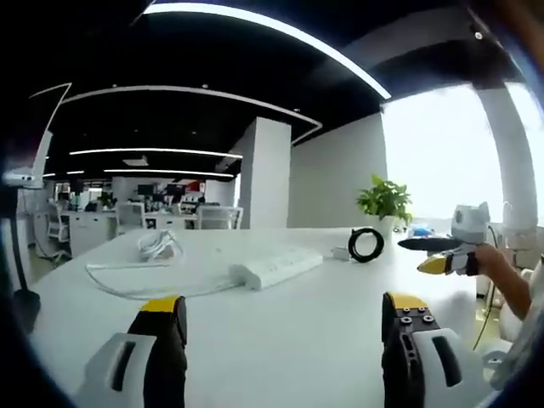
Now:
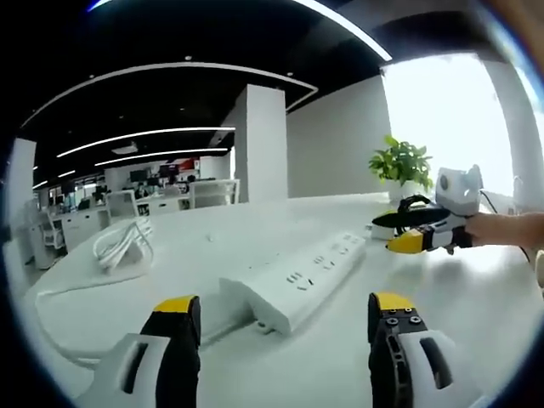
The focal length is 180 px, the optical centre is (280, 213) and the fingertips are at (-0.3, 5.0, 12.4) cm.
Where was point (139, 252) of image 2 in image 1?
[172, 251]
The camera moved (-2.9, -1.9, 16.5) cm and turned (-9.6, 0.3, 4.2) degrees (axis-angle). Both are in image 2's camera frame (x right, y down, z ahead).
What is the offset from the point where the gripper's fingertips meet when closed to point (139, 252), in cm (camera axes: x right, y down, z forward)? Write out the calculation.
In image 1: (172, 251)
Lens distortion: too large to triangulate
Estimated depth: about 21.5 cm
Right of the camera: about -22.1 cm
Down from the camera: about 6.1 cm
From the fingertips = (right, down, depth) - fingertips = (-22.1, 6.1, 21.5) - (-0.3, 5.0, 12.4) = (-21.8, 1.1, 9.1) cm
If I closed now, would that point be between the fingertips? no
